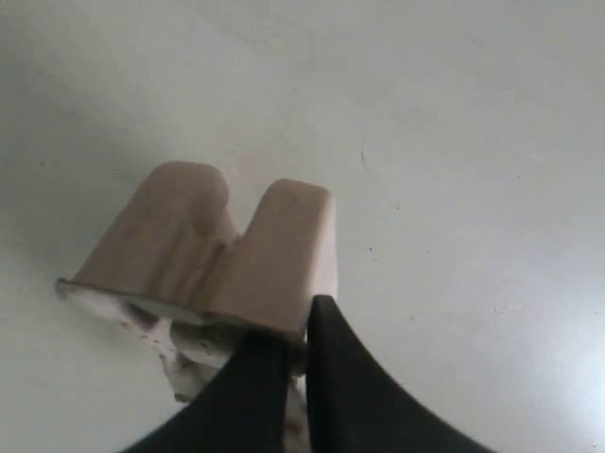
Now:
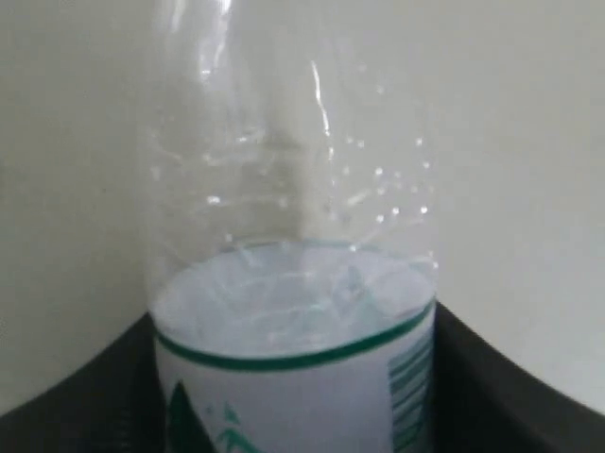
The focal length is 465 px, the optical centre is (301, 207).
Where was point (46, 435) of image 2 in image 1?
on the gripper
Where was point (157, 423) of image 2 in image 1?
on the gripper
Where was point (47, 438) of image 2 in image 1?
on the gripper
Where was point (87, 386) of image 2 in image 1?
on the gripper
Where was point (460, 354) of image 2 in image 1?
on the gripper
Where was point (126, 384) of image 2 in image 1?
on the gripper
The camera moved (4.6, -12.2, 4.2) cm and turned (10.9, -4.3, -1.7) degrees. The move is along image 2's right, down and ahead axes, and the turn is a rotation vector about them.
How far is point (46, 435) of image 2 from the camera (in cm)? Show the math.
In image 1: it moves with the camera, so can't triangulate
Depth ≈ 6.3 cm
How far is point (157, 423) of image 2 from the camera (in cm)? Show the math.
In image 1: it moves with the camera, so can't triangulate
Depth ≈ 9.7 cm
